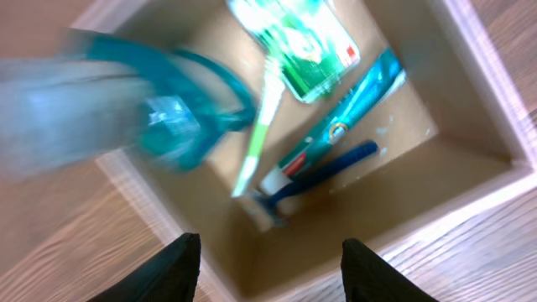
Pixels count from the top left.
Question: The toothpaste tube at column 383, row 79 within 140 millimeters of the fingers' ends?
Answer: No.

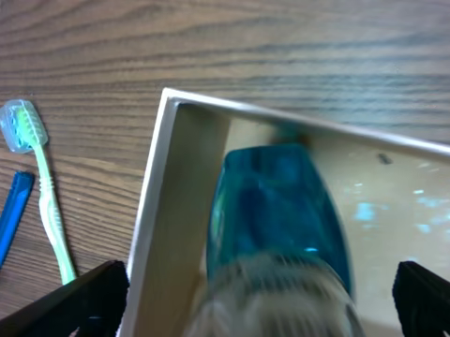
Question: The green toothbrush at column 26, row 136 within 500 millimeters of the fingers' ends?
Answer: Yes.

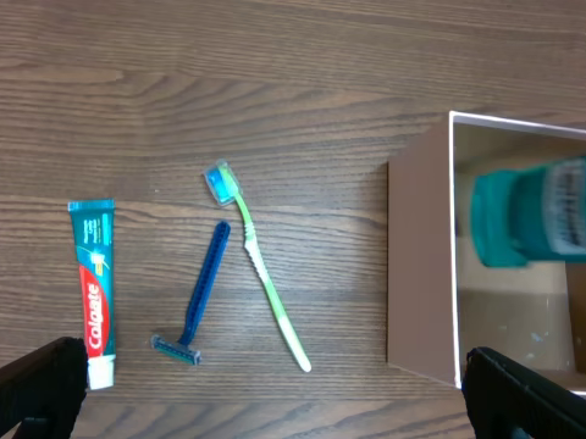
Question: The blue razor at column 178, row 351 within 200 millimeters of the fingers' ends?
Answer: No.

